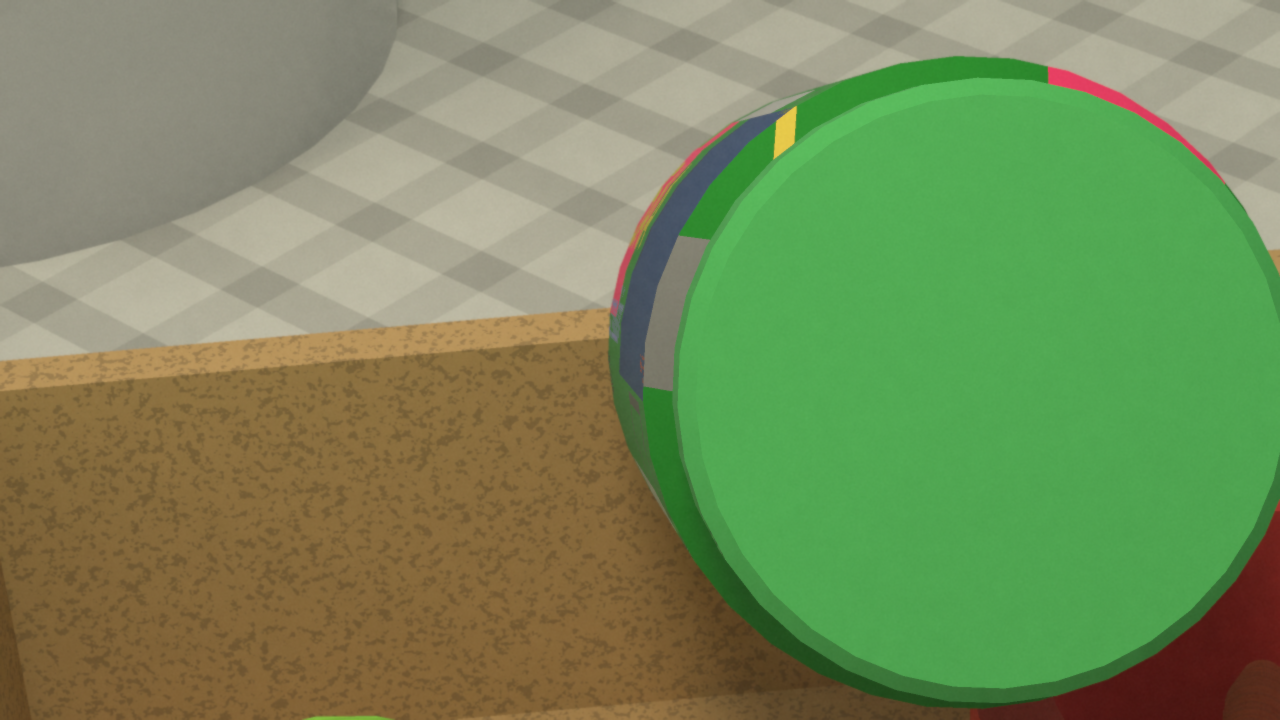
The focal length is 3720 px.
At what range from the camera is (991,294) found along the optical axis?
0.430m

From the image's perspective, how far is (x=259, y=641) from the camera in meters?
0.603

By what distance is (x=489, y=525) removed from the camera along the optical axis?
0.594 meters

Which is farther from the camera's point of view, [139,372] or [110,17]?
[110,17]

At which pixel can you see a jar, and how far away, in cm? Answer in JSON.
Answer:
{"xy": [955, 378], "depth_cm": 43.1}

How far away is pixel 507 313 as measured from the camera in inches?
28.52

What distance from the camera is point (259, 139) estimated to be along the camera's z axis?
0.769m

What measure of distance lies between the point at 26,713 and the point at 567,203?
0.647 feet

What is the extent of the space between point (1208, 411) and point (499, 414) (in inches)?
6.86

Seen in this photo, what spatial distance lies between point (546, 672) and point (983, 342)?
19.6 centimetres

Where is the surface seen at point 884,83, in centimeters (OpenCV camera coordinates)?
(2.9, -3.3, 44.7)

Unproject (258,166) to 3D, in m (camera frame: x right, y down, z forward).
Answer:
(-0.079, -0.040, 0.772)

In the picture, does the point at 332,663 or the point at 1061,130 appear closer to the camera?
the point at 1061,130

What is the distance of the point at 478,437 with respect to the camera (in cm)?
58.5

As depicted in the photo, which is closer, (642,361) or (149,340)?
(642,361)

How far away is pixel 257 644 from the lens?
0.604 meters

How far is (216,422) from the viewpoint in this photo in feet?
1.902
